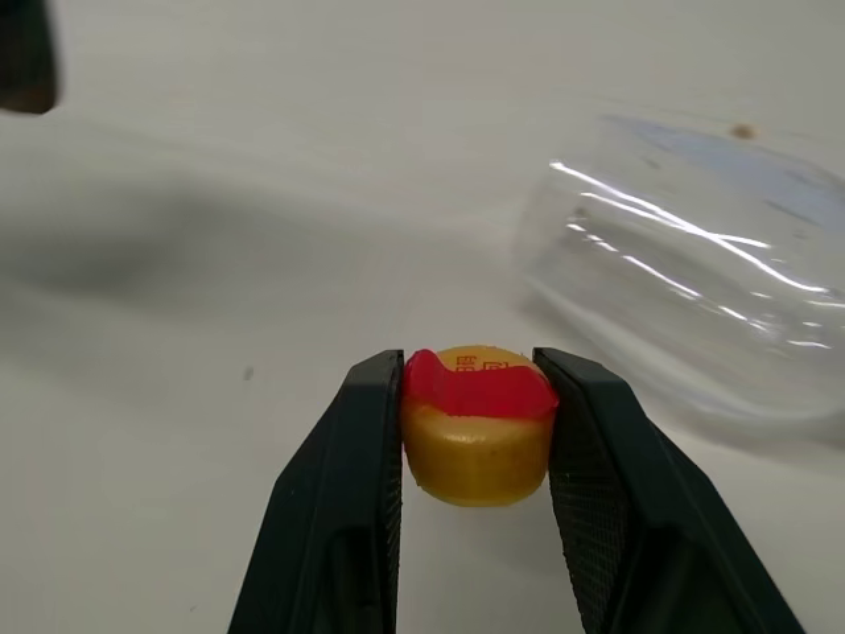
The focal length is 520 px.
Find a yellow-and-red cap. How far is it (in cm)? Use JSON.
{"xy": [475, 423], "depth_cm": 7.7}
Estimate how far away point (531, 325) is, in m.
0.184
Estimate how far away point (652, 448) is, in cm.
6.6
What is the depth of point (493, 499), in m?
0.079
